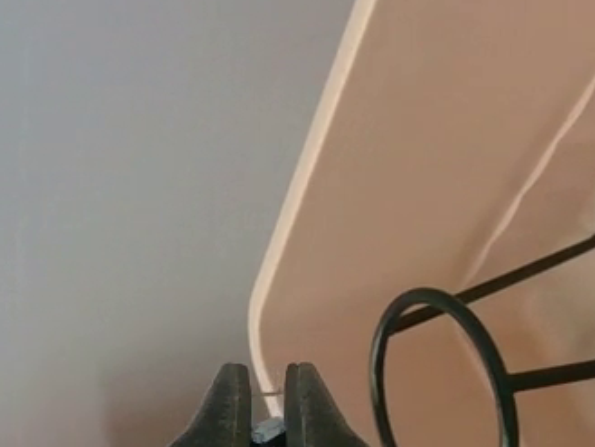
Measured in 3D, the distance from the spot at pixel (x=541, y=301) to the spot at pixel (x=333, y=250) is 5 inches.
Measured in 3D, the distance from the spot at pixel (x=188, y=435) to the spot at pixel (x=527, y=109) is 9 inches.
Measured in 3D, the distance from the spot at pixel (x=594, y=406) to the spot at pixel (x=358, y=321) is 5 inches.
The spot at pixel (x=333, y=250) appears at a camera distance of 13 inches.
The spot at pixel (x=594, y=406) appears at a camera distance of 14 inches.
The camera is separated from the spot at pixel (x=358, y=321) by 14 inches.
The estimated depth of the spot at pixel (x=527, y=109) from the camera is 12 inches.
